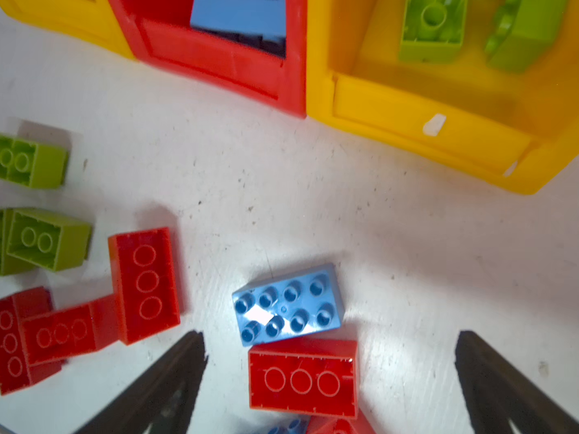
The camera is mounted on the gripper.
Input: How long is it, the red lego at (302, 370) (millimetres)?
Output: Best guess, 65 millimetres.
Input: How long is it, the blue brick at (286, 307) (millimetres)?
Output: Best guess, 68 millimetres.
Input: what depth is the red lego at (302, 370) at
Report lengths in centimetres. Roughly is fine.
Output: 16 centimetres from the camera.
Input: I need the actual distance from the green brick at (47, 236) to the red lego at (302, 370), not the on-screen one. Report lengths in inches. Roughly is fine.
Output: Just about 8 inches.
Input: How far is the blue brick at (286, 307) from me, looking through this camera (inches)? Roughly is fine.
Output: It's 7 inches away.
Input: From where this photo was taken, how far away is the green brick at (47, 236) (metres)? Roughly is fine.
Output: The camera is 0.20 metres from the green brick at (47, 236).
